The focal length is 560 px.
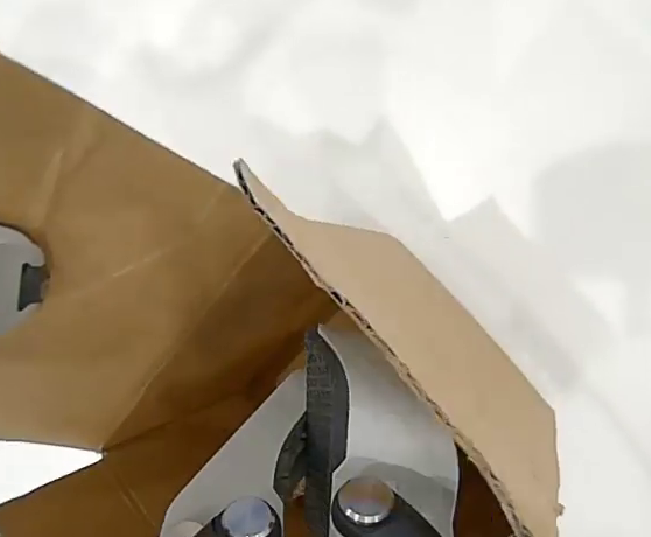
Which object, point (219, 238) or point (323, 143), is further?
point (323, 143)

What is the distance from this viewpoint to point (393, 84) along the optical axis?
20.0cm

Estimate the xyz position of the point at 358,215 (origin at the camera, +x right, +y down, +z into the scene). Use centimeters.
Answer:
(1.0, -1.7, 20.8)

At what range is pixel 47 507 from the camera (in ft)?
0.47

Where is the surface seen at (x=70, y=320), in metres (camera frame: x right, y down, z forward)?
(-0.056, 0.012, 0.122)

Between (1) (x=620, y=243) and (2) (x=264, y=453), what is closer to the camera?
(2) (x=264, y=453)

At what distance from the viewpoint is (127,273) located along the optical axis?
12.3 cm

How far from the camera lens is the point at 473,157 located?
0.19m

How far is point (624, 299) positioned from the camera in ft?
0.57

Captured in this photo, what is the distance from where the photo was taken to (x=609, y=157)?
175mm

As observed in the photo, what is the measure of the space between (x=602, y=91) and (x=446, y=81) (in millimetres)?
48

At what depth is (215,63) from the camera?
22.6cm

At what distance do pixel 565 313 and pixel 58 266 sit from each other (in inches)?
5.84

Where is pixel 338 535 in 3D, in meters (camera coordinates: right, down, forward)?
(0.001, 0.037, 0.074)

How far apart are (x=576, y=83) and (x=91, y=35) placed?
7.45 inches

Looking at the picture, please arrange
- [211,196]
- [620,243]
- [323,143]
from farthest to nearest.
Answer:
[323,143]
[620,243]
[211,196]

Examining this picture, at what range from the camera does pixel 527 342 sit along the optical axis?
0.613ft

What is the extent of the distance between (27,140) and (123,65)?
0.16 meters

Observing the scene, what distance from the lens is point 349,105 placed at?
206 millimetres

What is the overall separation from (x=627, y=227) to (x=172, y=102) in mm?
173

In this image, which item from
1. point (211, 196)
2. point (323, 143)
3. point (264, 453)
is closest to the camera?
point (264, 453)

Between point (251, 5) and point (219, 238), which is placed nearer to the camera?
point (219, 238)

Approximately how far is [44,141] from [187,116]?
0.14 metres
